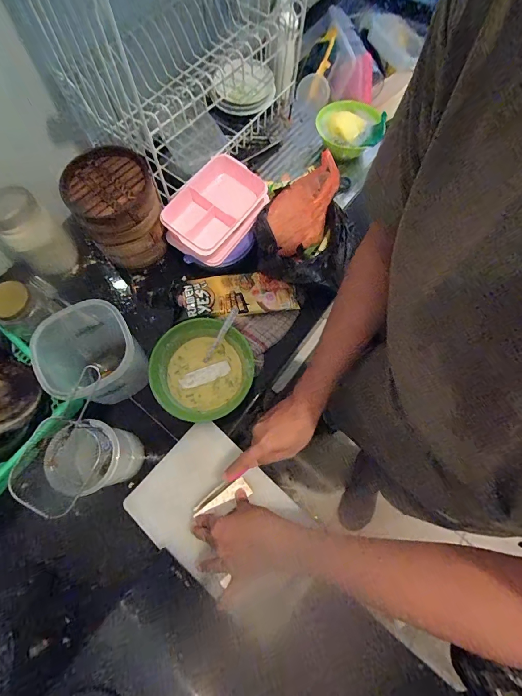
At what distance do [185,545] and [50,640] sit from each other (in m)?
0.232

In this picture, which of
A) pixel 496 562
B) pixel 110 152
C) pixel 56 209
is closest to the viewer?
pixel 496 562

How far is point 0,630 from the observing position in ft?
1.754

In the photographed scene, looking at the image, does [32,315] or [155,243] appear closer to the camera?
[32,315]

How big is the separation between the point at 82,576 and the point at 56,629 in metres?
0.074

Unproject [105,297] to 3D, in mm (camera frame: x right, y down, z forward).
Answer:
(-310, -104, 661)

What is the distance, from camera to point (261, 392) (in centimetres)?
58.6

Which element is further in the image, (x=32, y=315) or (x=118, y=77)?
(x=118, y=77)

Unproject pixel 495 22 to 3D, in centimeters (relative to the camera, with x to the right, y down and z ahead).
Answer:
(12.2, -17.1, 17.0)

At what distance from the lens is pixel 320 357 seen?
0.564m

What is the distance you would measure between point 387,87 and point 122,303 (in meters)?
0.818

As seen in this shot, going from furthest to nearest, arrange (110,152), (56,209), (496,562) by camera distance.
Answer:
(56,209), (110,152), (496,562)

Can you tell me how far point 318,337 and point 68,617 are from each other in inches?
22.61

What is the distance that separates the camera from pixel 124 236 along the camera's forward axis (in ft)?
1.917

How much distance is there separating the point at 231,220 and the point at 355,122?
42.7 cm

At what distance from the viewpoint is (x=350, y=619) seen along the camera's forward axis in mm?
520

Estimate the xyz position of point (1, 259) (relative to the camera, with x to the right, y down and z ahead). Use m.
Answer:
(-0.578, -0.199, 0.723)

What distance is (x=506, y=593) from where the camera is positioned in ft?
1.010

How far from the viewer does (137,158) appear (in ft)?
1.894

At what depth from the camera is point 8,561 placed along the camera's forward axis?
0.568 meters

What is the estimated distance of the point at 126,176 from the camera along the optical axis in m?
0.558

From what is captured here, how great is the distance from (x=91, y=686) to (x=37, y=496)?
28.4 centimetres

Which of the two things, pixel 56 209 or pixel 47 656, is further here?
pixel 56 209
